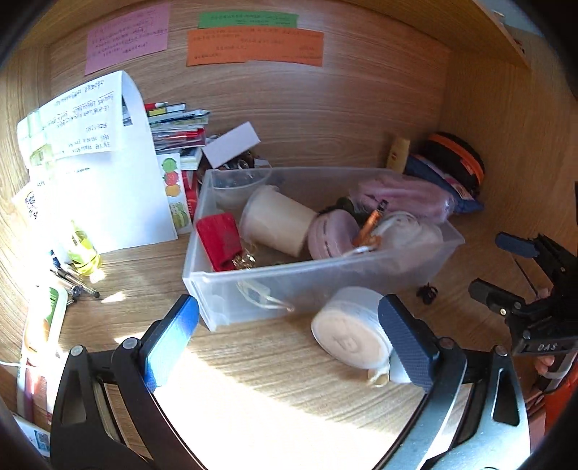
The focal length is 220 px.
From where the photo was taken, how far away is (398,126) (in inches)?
15.22

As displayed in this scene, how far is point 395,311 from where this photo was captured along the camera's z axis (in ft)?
0.279

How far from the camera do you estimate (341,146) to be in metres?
0.389

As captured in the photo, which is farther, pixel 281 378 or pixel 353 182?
pixel 353 182

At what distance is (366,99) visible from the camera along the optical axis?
0.336 m

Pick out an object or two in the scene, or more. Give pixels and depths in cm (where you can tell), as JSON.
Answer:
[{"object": "red pouch", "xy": [221, 240], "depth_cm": 17.7}, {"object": "yellow-green bottle", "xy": [85, 253]}, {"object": "white round container", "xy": [349, 335], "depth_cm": 13.7}, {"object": "pink bag", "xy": [404, 199], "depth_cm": 20.7}, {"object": "clear plastic bin", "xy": [224, 289]}, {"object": "cream roll", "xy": [275, 219], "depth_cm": 21.4}]

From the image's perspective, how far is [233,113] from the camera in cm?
29.8

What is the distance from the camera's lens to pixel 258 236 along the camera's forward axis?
220 mm

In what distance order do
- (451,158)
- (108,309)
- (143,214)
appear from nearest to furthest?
(108,309) → (143,214) → (451,158)

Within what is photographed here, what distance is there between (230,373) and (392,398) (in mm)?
135

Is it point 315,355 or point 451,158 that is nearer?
point 315,355

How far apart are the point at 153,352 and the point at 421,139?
570 mm

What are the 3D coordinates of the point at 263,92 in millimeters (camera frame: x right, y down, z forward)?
(-40, -218, 290)

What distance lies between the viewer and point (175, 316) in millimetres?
84

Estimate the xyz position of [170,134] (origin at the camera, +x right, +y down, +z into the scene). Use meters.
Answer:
(-0.125, -0.106, 0.193)

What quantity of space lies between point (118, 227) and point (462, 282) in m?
0.457

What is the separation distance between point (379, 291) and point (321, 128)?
0.942ft

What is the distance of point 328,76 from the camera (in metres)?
0.295
